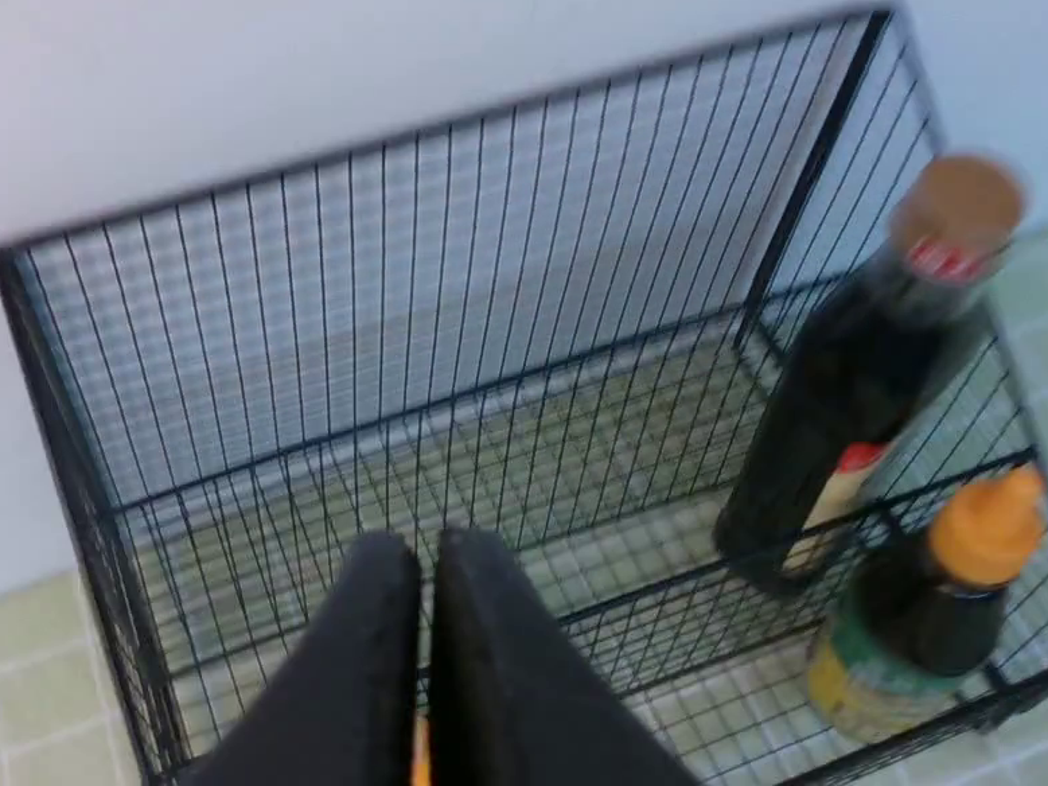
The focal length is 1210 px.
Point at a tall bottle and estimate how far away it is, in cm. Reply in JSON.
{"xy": [888, 337], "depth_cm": 43.5}
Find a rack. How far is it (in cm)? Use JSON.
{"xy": [440, 330], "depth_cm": 57.3}
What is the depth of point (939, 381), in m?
0.444
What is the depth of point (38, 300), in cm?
44.7
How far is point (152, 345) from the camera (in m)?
0.496
